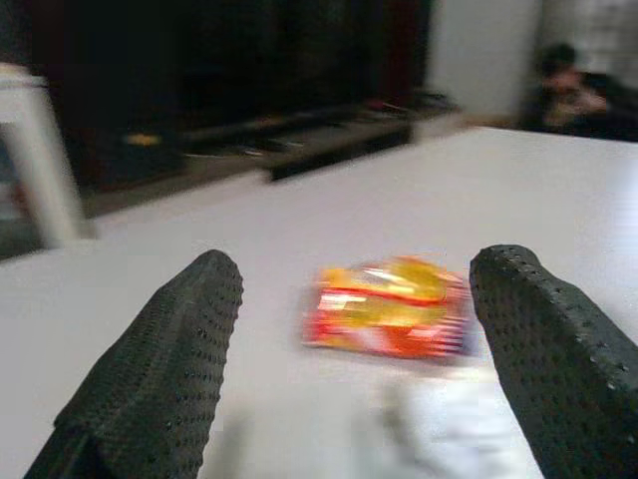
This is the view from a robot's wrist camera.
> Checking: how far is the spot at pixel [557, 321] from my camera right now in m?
Around 0.067 meters
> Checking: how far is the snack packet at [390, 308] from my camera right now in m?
Around 0.247 meters
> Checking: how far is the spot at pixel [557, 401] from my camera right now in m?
Around 0.067 meters
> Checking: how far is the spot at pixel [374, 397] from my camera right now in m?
Around 0.199 meters
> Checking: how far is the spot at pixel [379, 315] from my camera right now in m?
Around 0.244 meters
